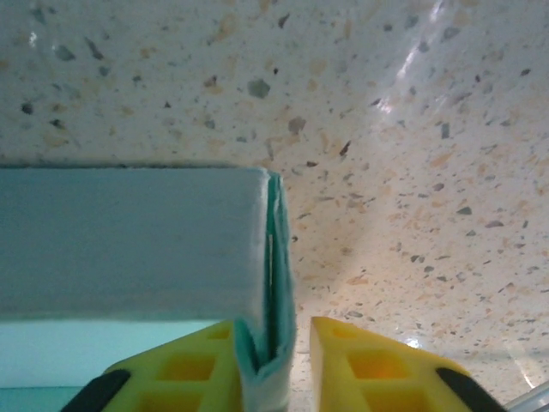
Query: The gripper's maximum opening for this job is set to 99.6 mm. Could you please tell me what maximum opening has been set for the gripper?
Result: The maximum opening is set to 99.6 mm.
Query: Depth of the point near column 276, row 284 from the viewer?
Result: 7.4 cm
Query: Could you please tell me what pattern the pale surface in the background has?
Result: Speckled, with grey and tan flecks
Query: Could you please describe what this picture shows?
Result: A gripper with two yellow fingers is positioned at the edge of a pale teal folded object that looks like a box or panel, resting on a speckled surface.
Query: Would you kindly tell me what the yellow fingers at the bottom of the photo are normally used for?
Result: They are normally used for gripping and holding objects.
